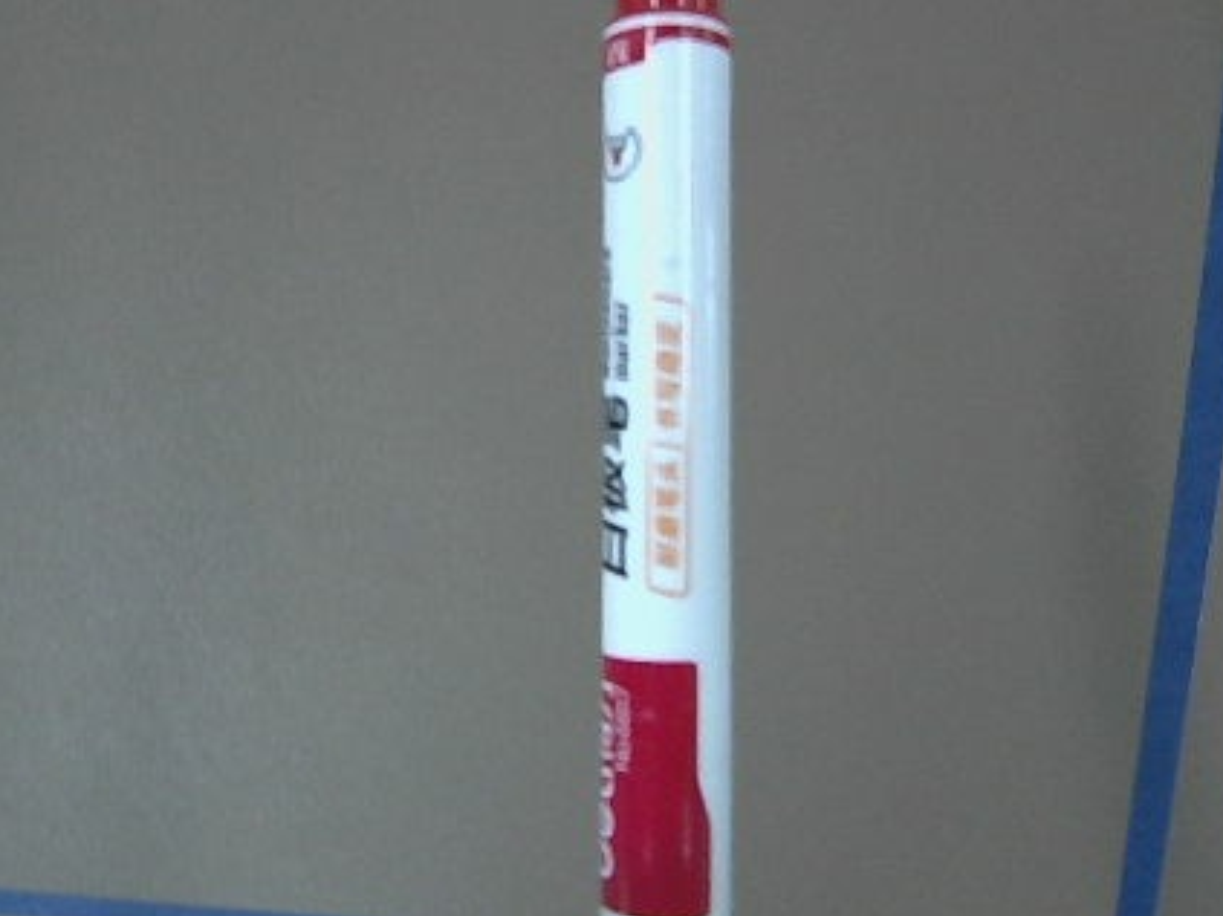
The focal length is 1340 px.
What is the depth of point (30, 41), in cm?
32.5
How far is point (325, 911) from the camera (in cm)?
39.4
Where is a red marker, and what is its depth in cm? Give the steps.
Pixel: (666, 538)
Endpoints: (602, 495), (727, 495)
Size in the image = 727 - 602 = 125 px
Physical size ~ 1.3 cm
Distance = focal length * physical size / size in the image = 1340 * 1.3 / 125 = 13.9 cm
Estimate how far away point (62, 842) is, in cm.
39.9
